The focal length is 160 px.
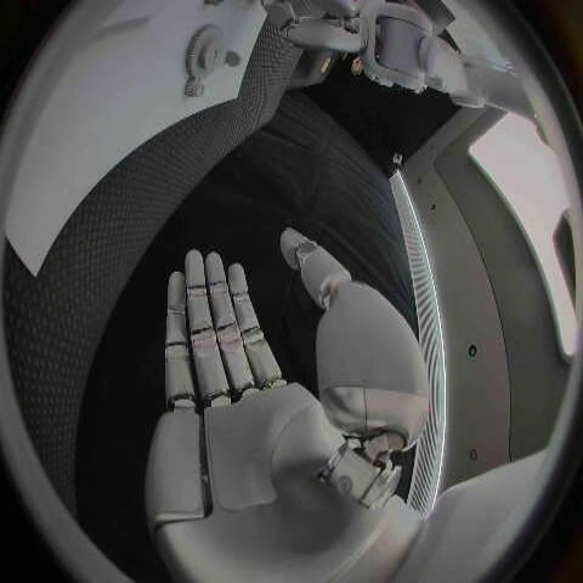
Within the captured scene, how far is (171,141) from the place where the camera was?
0.163 m

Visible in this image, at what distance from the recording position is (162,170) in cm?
17.8

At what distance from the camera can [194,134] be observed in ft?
0.676

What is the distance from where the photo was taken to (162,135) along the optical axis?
138 mm

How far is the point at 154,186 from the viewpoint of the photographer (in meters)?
0.179

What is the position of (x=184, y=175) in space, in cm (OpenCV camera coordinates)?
(-19.5, -17.6, 24.6)

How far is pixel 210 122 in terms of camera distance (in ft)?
0.743

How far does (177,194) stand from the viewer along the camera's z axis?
0.854 feet

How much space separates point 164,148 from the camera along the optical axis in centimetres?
15.8

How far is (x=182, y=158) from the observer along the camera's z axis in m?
0.214
